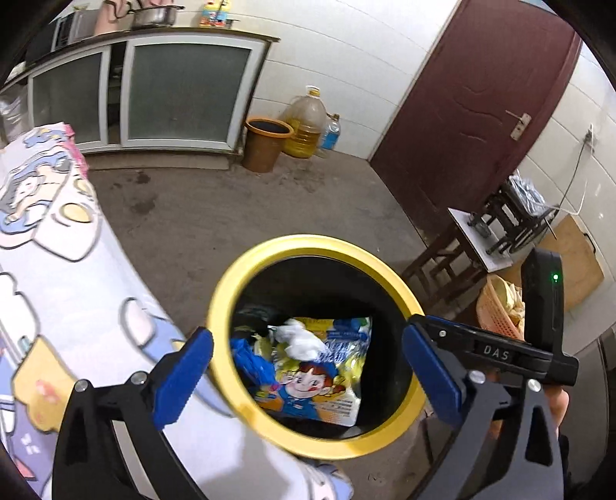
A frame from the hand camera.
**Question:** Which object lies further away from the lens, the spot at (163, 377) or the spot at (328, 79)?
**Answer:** That would be the spot at (328, 79).

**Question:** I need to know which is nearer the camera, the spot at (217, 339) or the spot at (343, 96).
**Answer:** The spot at (217, 339), it seems.

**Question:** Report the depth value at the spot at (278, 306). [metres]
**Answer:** Looks like 0.36 m.

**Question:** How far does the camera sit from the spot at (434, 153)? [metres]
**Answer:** About 1.27 m.

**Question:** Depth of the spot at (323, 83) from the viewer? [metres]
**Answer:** Somewhere near 1.28 m.

